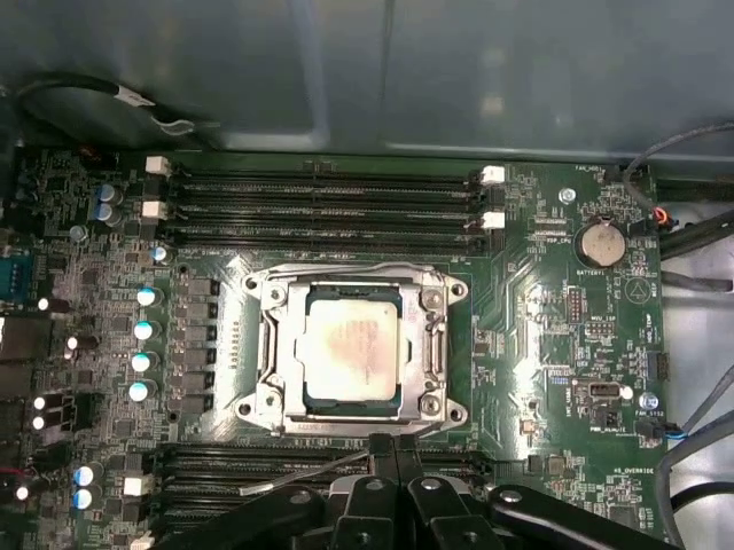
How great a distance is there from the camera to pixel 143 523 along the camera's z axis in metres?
0.19

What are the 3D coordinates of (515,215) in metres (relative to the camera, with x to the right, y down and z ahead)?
(0.071, -0.030, 0.213)

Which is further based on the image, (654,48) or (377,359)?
(377,359)

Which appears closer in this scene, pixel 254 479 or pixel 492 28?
pixel 492 28

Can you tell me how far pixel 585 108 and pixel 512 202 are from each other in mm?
54

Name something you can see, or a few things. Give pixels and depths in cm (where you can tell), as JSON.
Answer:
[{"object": "thin wire lever", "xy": [304, 472]}, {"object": "motherboard", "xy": [539, 332], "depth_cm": 20.7}, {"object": "cpu cover", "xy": [266, 345], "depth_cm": 20.1}]

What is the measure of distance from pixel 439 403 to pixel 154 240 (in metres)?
0.14

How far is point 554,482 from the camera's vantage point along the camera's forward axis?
20.0 cm

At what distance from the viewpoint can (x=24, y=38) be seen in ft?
0.46

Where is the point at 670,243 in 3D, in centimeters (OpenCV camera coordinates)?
(15.0, -1.8, 22.1)

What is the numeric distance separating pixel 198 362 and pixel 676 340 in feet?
0.74

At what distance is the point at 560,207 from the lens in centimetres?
21.4

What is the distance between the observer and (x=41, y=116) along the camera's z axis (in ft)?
0.58

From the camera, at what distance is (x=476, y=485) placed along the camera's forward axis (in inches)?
7.53

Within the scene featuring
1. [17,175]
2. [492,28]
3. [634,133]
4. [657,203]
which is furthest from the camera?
[657,203]

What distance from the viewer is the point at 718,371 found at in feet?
0.72

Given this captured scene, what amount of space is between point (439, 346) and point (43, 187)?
0.650ft

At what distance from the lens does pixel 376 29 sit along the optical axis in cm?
12.9
